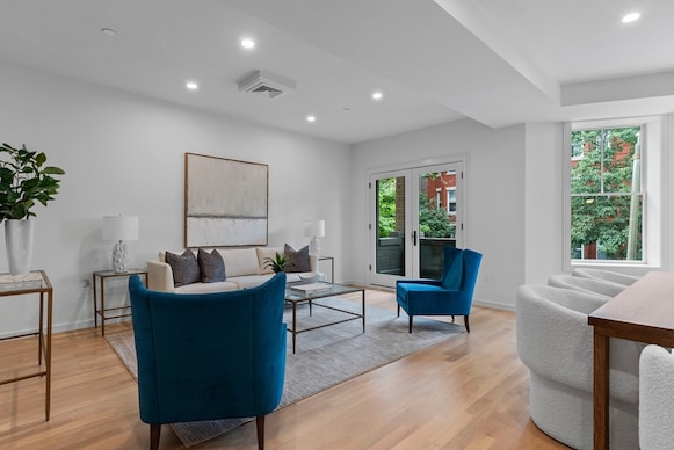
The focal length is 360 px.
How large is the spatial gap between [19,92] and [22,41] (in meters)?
0.72

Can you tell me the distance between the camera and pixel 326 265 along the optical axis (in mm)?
6550

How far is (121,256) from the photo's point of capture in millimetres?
3911

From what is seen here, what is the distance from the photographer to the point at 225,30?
2907 mm

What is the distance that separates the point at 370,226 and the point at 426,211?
117 centimetres

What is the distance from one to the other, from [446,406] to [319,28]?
8.57 ft

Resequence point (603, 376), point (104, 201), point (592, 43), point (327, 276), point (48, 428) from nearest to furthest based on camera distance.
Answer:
1. point (603, 376)
2. point (48, 428)
3. point (592, 43)
4. point (104, 201)
5. point (327, 276)

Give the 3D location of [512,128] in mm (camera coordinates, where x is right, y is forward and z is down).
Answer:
(2364, 4821, -1304)

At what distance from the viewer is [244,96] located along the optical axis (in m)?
4.38

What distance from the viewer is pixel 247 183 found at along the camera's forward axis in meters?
5.33

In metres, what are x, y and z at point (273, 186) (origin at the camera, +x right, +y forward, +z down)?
(-1.02, 5.70, -0.62)

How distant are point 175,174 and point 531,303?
432cm

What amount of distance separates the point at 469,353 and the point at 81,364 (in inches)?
129

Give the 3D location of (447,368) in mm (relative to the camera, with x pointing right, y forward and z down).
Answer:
(881, 2818, 1145)

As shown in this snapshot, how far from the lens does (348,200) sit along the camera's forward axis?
694 centimetres

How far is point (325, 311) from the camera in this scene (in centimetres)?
453

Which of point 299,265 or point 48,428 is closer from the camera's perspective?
point 48,428

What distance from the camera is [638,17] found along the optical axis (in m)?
2.76

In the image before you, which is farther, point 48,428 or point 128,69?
point 128,69

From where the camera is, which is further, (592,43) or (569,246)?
(569,246)

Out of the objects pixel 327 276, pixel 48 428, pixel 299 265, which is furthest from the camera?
pixel 327 276

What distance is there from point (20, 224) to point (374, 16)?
2544 millimetres

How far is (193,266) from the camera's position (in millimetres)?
4204
